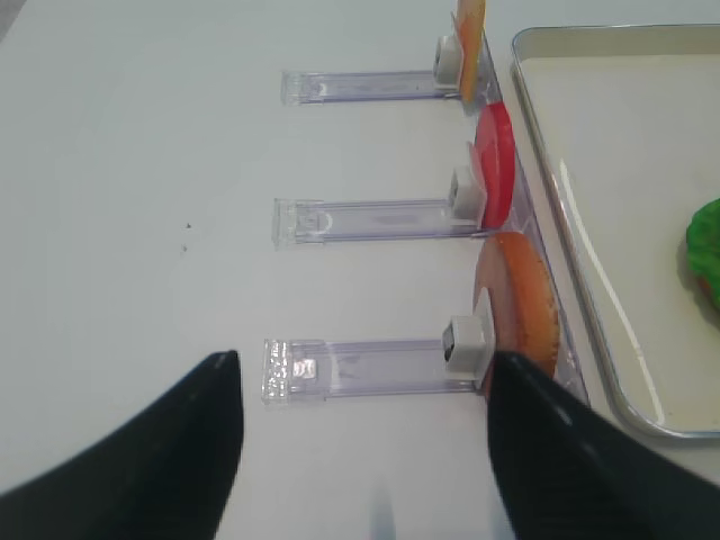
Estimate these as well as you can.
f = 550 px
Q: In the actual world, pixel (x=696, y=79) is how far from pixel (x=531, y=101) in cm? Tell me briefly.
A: I get 14.2 cm.
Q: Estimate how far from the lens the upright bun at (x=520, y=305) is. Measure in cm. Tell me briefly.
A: It's about 25.3 cm away.
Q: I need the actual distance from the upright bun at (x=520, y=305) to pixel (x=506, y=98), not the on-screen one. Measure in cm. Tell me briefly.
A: Close to 28.0 cm.
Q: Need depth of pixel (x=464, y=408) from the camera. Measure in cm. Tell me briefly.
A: The depth is 32.2 cm.
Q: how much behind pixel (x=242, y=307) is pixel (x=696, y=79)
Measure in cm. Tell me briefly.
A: It's 9.8 cm deeper.
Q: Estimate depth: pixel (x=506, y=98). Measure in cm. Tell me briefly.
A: Somewhere near 48.0 cm.
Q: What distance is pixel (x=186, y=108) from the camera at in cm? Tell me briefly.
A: Its depth is about 49.6 cm.
